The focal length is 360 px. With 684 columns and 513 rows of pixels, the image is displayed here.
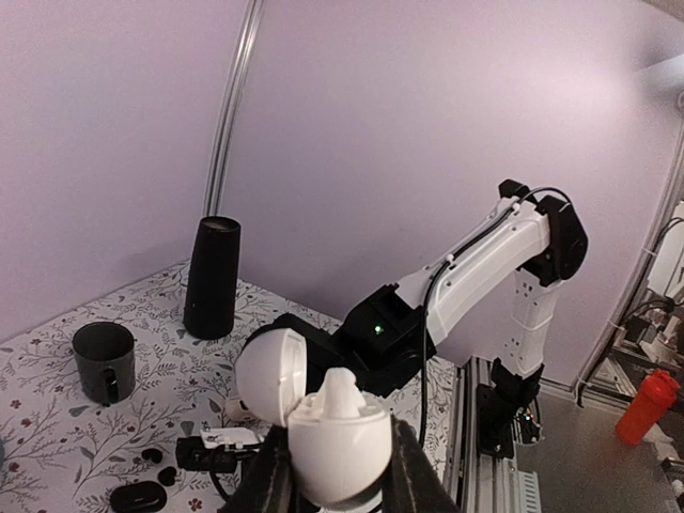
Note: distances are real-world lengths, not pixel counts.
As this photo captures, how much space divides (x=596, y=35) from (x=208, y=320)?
37.79 inches

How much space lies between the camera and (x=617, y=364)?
906mm

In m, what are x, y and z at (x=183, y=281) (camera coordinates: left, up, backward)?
(0.360, -0.069, -0.792)

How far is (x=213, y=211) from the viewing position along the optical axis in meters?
0.909

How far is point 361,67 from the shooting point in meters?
0.718

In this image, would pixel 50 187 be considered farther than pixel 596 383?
No

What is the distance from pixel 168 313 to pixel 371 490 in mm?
691

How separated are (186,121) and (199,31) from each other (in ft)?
0.655

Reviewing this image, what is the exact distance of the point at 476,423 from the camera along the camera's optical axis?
571 millimetres

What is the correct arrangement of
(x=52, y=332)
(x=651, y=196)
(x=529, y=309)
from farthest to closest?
(x=651, y=196)
(x=52, y=332)
(x=529, y=309)

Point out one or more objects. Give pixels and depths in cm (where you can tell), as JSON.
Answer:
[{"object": "white earbud", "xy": [341, 391], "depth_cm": 7.4}, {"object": "white charging case", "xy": [341, 439], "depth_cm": 6.5}, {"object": "black mug", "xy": [105, 358]}, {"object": "black cylinder", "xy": [211, 276], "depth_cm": 58.5}]

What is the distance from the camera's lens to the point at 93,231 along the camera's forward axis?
0.572 m

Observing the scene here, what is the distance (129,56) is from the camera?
0.502m

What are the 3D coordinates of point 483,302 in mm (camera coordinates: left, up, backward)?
(-321, -114, -759)

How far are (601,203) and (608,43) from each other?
0.348 metres

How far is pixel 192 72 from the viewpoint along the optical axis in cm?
67.0

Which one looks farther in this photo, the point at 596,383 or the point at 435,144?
the point at 596,383

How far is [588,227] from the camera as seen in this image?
641 millimetres
